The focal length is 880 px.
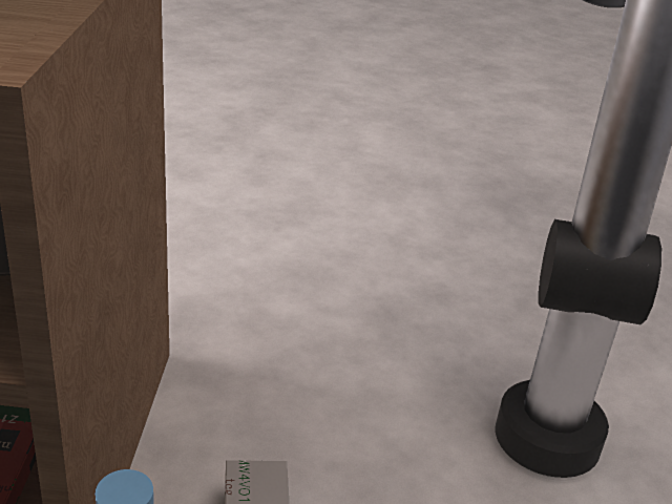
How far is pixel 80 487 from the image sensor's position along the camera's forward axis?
545mm

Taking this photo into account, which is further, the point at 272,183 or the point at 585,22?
the point at 585,22

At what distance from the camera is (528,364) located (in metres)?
0.837

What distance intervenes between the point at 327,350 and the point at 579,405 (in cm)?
23.9

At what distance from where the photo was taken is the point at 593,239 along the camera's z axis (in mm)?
626

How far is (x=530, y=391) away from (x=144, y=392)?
31.3 cm

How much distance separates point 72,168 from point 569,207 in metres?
0.771

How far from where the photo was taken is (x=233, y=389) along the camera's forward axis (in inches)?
30.39

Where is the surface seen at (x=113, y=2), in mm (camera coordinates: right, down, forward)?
(-129, -145, 508)

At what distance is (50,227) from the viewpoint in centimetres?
43.9

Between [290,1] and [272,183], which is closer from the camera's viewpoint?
[272,183]

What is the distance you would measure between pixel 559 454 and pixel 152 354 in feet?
1.105

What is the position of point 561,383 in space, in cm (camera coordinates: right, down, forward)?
(17.4, 10.2, 68.8)

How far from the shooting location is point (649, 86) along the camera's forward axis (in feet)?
1.887

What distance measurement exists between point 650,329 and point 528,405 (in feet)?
0.801

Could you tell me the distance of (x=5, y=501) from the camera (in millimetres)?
602

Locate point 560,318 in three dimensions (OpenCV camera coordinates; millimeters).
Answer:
(167, 50, 666)

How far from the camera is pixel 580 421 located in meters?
0.711

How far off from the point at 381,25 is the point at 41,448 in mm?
1279

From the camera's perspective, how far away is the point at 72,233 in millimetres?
476
